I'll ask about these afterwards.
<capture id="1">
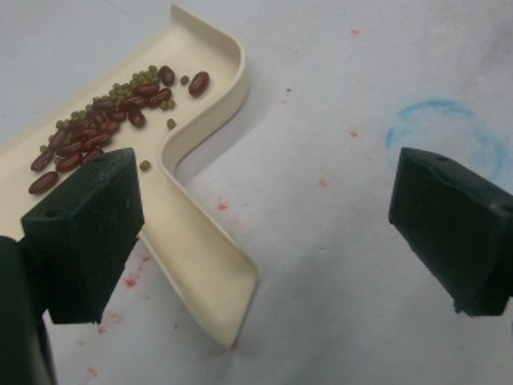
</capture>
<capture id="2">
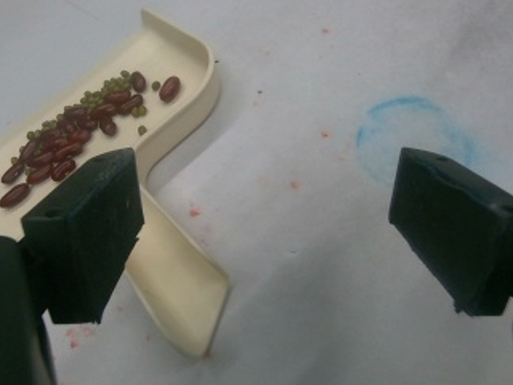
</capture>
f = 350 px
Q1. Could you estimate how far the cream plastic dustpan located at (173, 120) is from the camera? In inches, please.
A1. Approx. 6.5 inches.

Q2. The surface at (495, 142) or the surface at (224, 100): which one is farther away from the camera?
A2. The surface at (224, 100).

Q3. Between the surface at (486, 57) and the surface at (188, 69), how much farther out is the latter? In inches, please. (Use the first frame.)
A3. Approx. 1.6 inches.

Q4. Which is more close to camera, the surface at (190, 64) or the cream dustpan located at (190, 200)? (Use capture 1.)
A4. The cream dustpan located at (190, 200).

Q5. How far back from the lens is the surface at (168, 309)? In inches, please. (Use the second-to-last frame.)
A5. Approx. 5.5 inches.

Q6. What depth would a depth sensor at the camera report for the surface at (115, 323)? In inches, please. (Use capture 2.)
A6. Approx. 5.5 inches.

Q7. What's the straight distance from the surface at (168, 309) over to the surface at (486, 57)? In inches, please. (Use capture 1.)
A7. Approx. 7.3 inches.

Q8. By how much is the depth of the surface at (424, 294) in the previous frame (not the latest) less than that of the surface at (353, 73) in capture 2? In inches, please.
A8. 2.0 inches.

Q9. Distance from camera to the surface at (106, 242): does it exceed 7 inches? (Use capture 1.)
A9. No.

